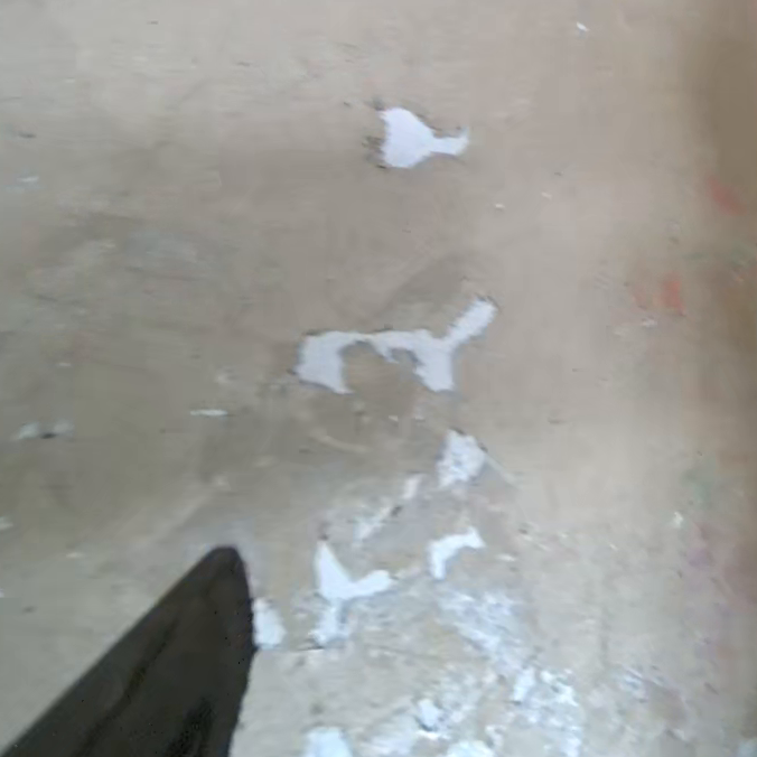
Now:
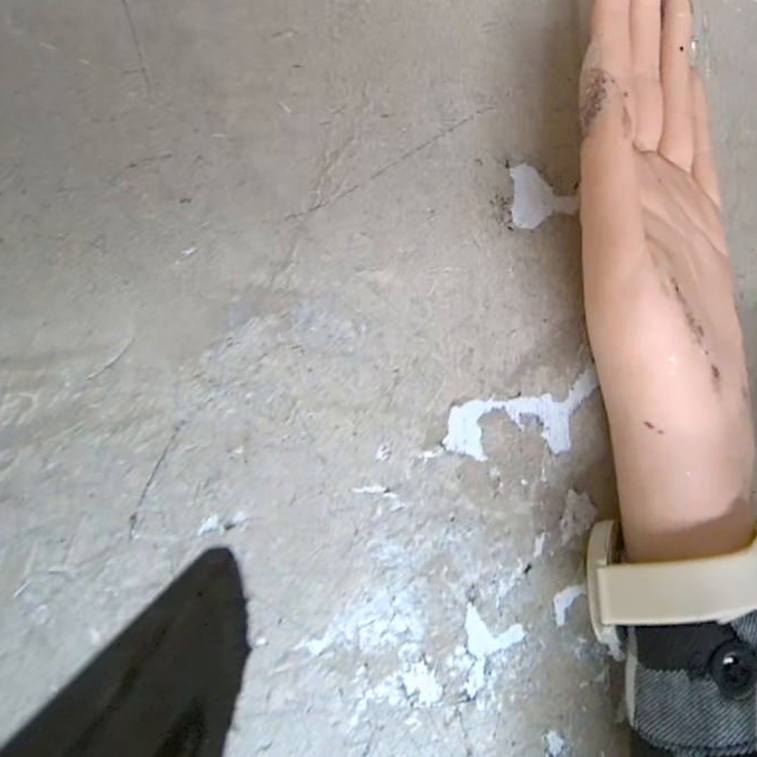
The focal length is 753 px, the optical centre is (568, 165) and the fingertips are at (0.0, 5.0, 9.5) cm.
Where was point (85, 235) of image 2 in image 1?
out of view
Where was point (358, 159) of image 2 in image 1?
[212, 101]
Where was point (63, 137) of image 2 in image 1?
out of view
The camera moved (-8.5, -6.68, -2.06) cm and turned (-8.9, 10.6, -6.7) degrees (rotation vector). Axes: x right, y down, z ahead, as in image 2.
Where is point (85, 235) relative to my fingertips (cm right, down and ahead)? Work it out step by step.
Same point in image 1: out of view, so can't triangulate
Depth ≈ 18.3 cm
Right of the camera = (x − centre x) × depth / focal length = (85 − 568) × 18.3 / 753 = -11.7 cm
Down from the camera = (y − centre y) × depth / focal length = (235 − 165) × 18.3 / 753 = 1.7 cm
Offset = (right, down, depth) − fingertips = (-11.7, 1.7, 18.3) − (0.0, 5.0, 9.5) = (-11.7, -3.3, 8.8) cm
Is that point where the fingertips would close? no
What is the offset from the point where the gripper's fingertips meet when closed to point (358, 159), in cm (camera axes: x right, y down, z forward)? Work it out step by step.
Same point in image 1: (212, 101)
Lens distortion: small
With the camera's turn undone = (212, 101) rotated by (8.9, -10.6, 6.7) degrees = (27, -91)
Shift in x = 27 − 358 = -331 px
Pixels from centre = 27 − 568 = -541 px
Depth = (focal length × move right − pixels from centre × move ahead) / shift = (753 × (-8.5) − (-541) × (-2.06)) / (-331) = (-6400.5 − 1114.46) / (-331) = -7514.96 / (-331) = 22.7 cm
Right of the camera = (x − centre x) × depth / focal length = (358 − 568) × 22.7 / 753 = -6.3 cm
Down from the camera = (y − centre y) × depth / focal length = (159 − 165) × 22.7 / 753 = -0.2 cm
Offset = (right, down, depth) − fingertips = (-6.3, -0.2, 22.7) − (0.0, 5.0, 9.5) = (-6.3, -5.2, 13.2) cm
Is that point where the fingertips would close? no
